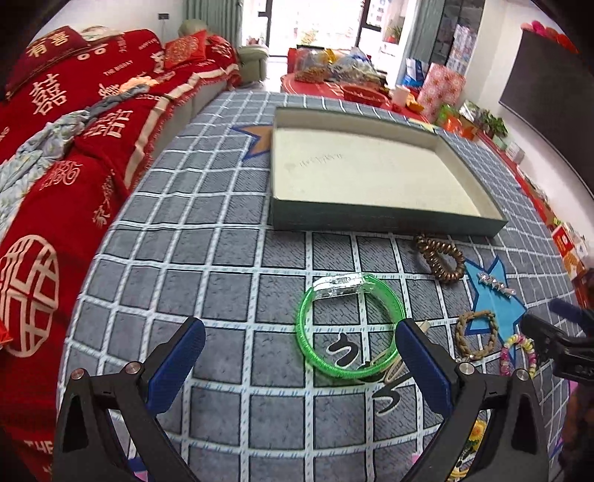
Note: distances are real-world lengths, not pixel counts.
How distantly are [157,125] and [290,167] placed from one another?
0.92 metres

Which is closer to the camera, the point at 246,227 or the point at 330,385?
the point at 330,385

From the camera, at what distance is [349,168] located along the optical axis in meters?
0.25

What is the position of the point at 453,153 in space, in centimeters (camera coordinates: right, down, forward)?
(25.4, -16.6, 29.0)

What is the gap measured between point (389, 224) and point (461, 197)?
0.18 meters

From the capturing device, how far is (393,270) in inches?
7.14

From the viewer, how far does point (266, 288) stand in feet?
0.53

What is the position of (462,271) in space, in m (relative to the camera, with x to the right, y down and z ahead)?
(0.150, 0.017, 0.173)

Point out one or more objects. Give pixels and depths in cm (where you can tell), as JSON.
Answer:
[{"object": "green bangle", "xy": [346, 325]}, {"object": "checked worktop", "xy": [208, 260], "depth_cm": 17.1}, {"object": "empty tray", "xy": [371, 170], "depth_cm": 25.8}]

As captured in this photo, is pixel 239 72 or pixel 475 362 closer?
pixel 475 362

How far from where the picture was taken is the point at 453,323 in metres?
0.16

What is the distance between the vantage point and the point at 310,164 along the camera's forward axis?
25.0 centimetres

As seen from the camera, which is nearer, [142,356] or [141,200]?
[142,356]

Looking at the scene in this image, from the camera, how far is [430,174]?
0.916 feet

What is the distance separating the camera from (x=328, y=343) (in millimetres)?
144

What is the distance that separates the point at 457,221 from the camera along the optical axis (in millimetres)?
193

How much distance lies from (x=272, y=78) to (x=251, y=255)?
3224 mm

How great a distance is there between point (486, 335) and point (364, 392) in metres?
0.14
